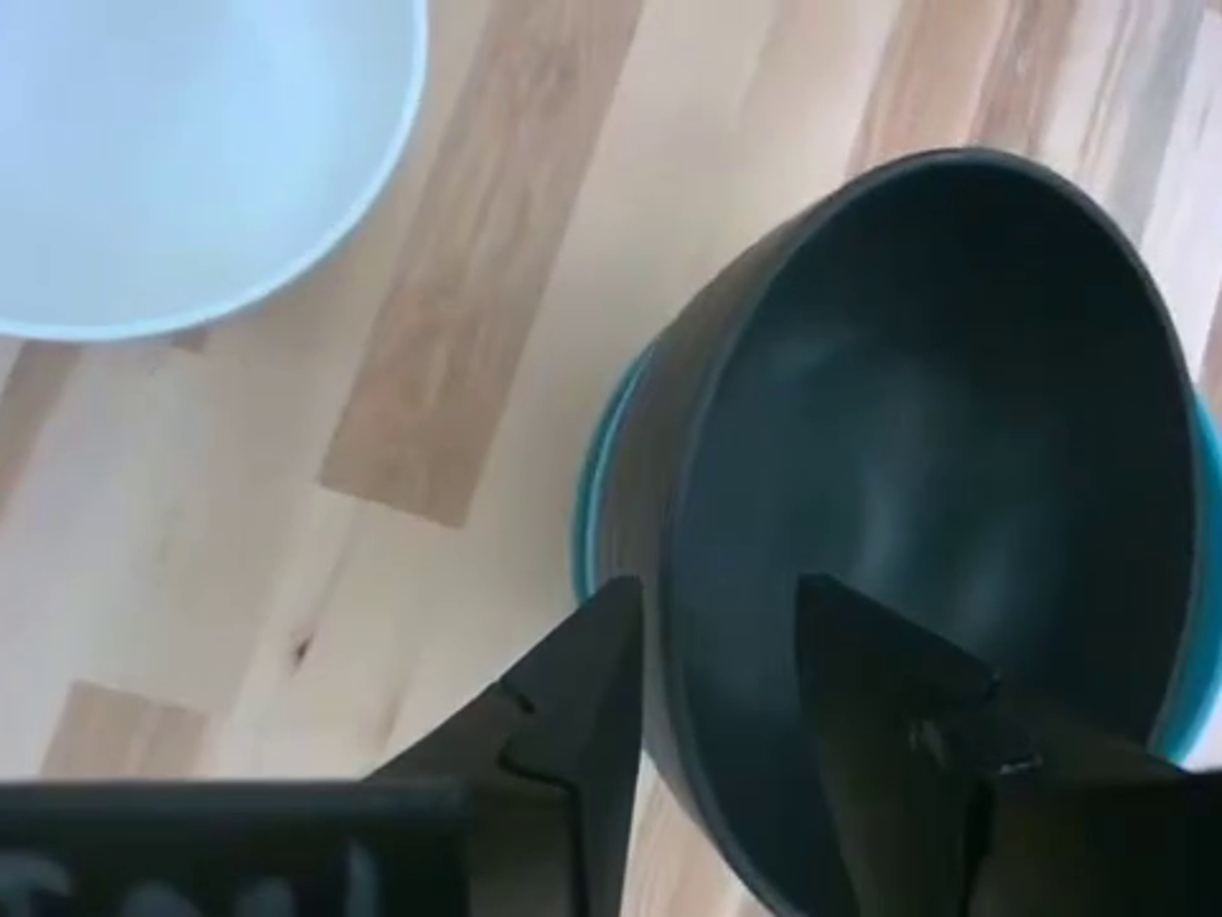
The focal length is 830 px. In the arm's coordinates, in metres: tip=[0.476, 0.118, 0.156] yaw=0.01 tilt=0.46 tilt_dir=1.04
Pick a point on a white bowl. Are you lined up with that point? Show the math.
White bowl: pixel (108, 161)
Spot straight below the gripper: (547, 533)
Offset right in the image ≈ -0.126 m
Offset up in the image ≈ 0.107 m
Image right, in the arm's axes = (cos(yaw), sin(yaw)) = (cos(0.01), sin(0.01)) = (1.000, 0.010)
Image up, in the arm's axes = (-sin(yaw), cos(yaw)) = (-0.010, 1.000)
Move = offset right · image right + offset up · image up = -0.126 · (1.000, 0.010) + 0.107 · (-0.010, 1.000) = (-0.127, 0.106) m
New position = tip + move = (0.476, 0.118) + (-0.127, 0.106) = (0.349, 0.224) m
Distance to move = √((-0.127)² + 0.106²) = 0.165 m
Lined up (within 0.02 m)? 0.165 ≥ 0.02, so no
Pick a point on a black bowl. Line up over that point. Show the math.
Black bowl: pixel (905, 424)
Spot straight below the gripper: (547, 533)
Offset right in the image ≈ 0.074 m
Offset up in the image ≈ 0.030 m
Image right, in the arm's axes = (cos(yaw), sin(yaw)) = (cos(0.01), sin(0.01)) = (1.000, 0.010)
Image up, in the arm's axes = (-sin(yaw), cos(yaw)) = (-0.010, 1.000)
Move = offset right · image right + offset up · image up = 0.074 · (1.000, 0.010) + 0.030 · (-0.010, 1.000) = (0.074, 0.031) m
New position = tip + move = (0.476, 0.118) + (0.074, 0.031) = (0.550, 0.149) m
Distance to move = √(0.074² + 0.031²) = 0.080 m
Lined up to begin with (within 0.02 m)? 0.080 ≥ 0.02, so no
